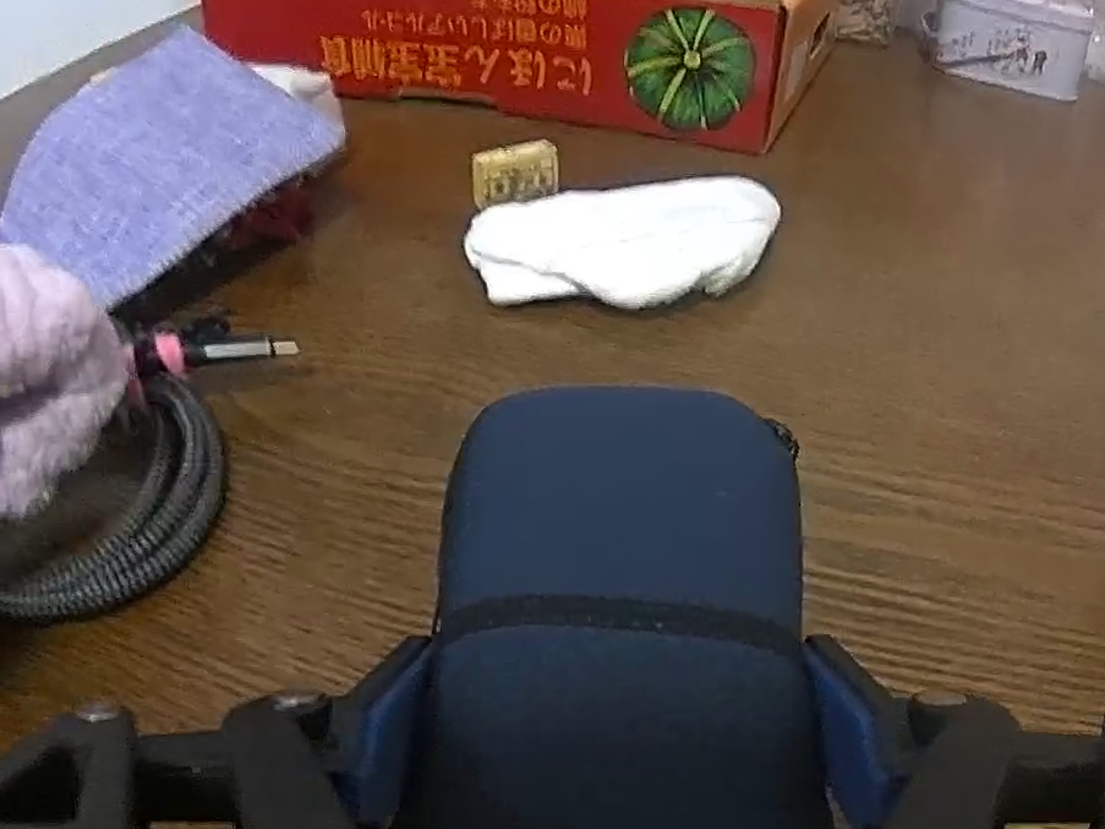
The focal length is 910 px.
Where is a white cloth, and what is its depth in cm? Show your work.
Pixel: (649, 244)
Edge pixels: (471, 263), (772, 232)
Size in the image = √((772 - 471)² + (263 - 232)²) = 303 px
Actual size ≈ 10.0 cm
Distance from the camera = focal length · actual size / size in the image = 910 · 10.0 / 303 = 30.0 cm
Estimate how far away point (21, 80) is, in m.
0.93
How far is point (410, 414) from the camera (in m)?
0.24
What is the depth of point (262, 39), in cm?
43.4
